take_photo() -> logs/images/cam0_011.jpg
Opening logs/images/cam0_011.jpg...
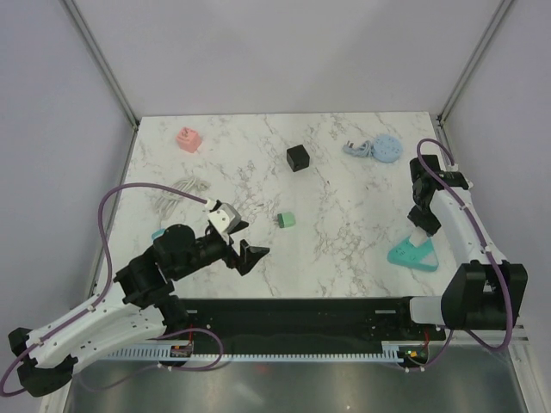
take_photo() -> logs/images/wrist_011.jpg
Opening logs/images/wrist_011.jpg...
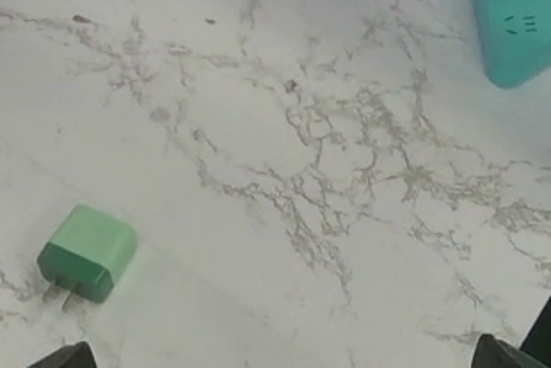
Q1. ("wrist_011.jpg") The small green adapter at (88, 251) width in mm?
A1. 45 mm.

